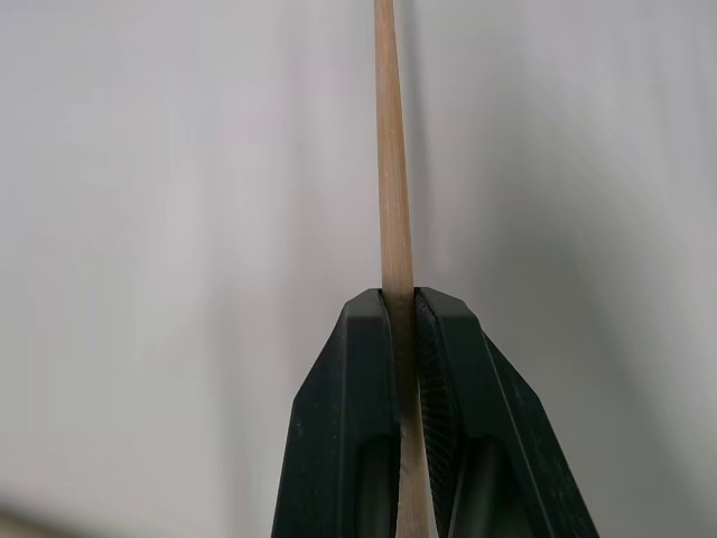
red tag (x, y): Not visible
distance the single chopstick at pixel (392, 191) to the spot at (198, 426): 0.088 m
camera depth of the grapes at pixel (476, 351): Not visible
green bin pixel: Green bin not visible
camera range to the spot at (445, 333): 0.072 m
